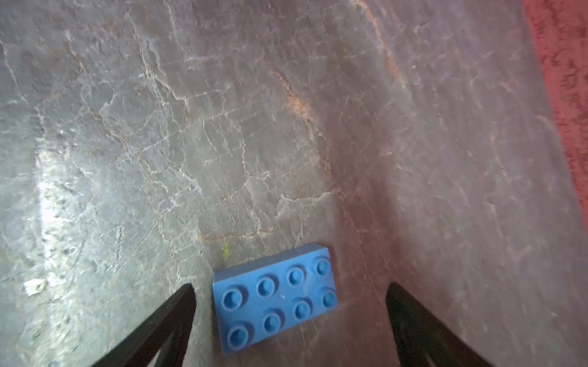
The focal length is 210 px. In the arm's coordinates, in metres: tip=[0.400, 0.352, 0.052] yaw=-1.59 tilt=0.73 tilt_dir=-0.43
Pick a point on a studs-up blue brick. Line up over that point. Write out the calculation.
Studs-up blue brick: pixel (270, 293)
Where the gripper would land: (281, 287)
Offset right in the picture ≈ -0.007 m
Offset up in the picture ≈ -0.001 m
Picture right, in the arm's axes = (cos(yaw), sin(yaw)) = (cos(-1.59), sin(-1.59)) = (-0.019, -1.000)
Picture up, in the arm's axes = (-sin(yaw), cos(yaw)) = (1.000, -0.019)
Move = offset right * picture right + offset up * picture up = -0.007 * (-0.019, -1.000) + (-0.001) * (1.000, -0.019) = (-0.001, 0.007) m
Goal = tip + move = (0.400, 0.352) + (-0.001, 0.007) = (0.399, 0.359) m
Length of the move = sqrt((-0.001)^2 + 0.007^2) = 0.007 m
Lined up before the move (within 0.02 m)? 0.007 < 0.02, so yes
